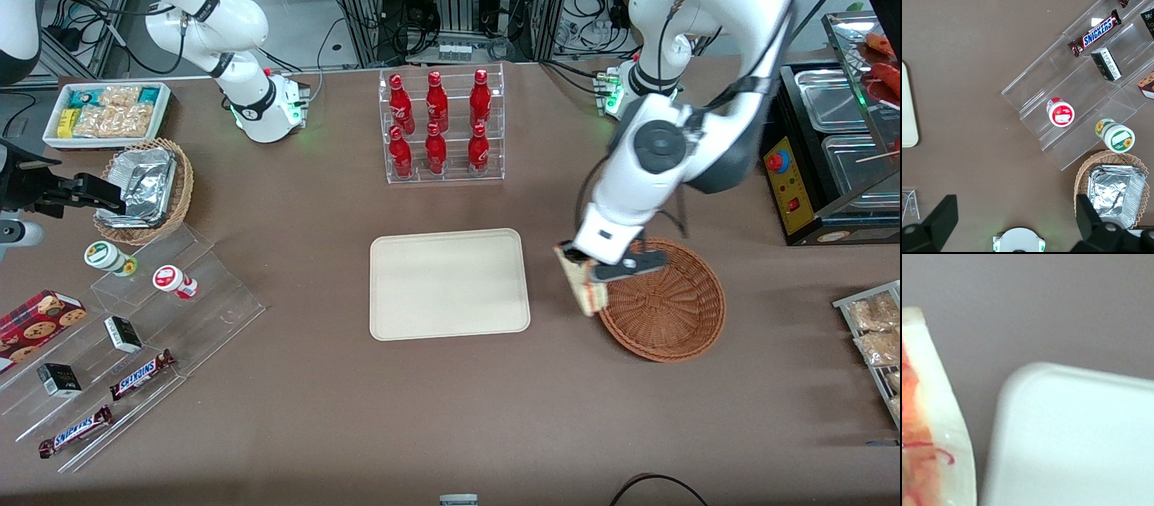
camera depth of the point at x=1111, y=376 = 41 centimetres
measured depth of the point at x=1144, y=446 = 42 centimetres
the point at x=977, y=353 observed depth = 38 centimetres
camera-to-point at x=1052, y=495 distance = 40 centimetres
